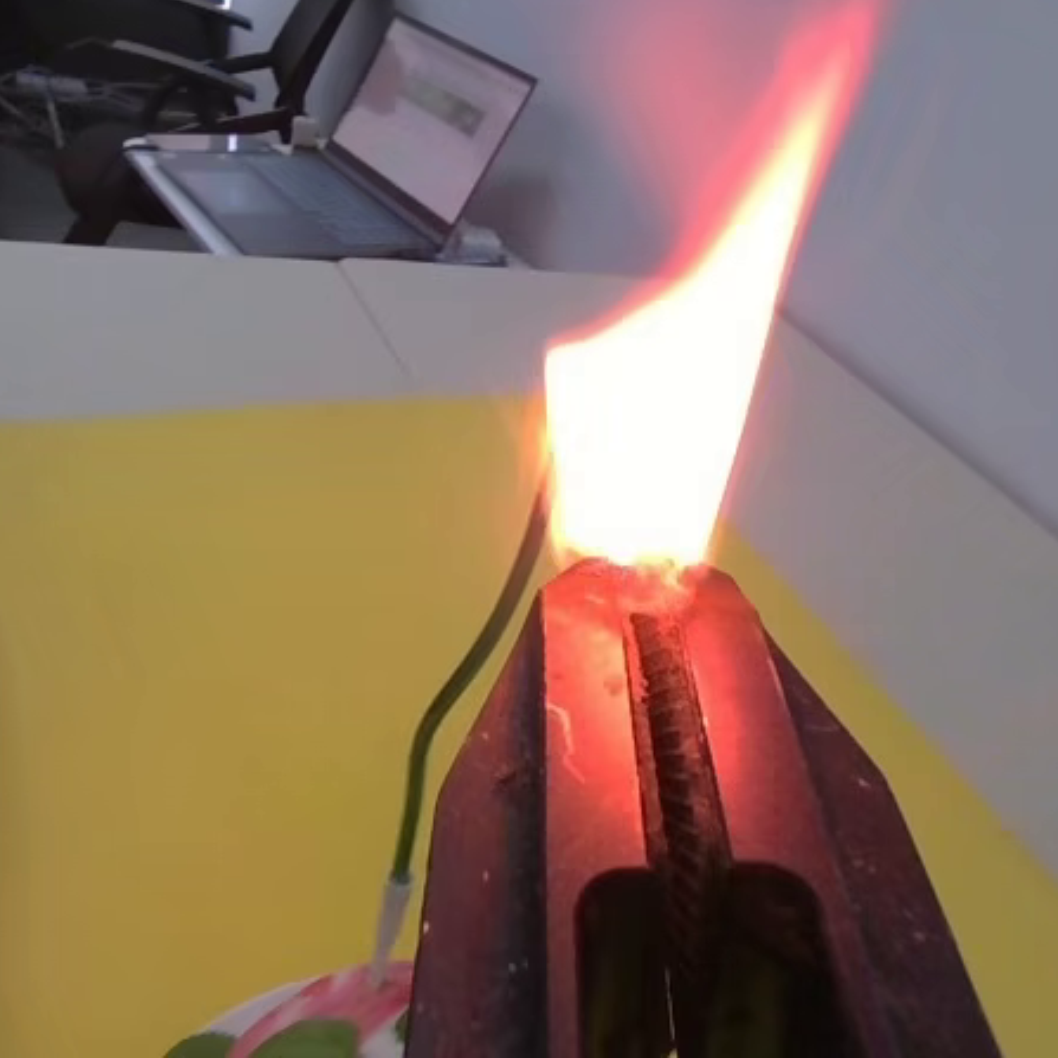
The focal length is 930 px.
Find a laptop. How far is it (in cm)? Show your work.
Location: (422, 128)
Edge pixels: (233, 242), (523, 73)
Size in pixels = sqrt((523 - 233)^2 + (242 - 73)^2) = 336 px
Physical size ≈ 38.3 cm
Distance = focal length * physical size / size in pixels = 930 * 38.3 / 336 = 106.0 cm
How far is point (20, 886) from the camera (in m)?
0.238
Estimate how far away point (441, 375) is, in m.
0.549
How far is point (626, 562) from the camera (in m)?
0.093
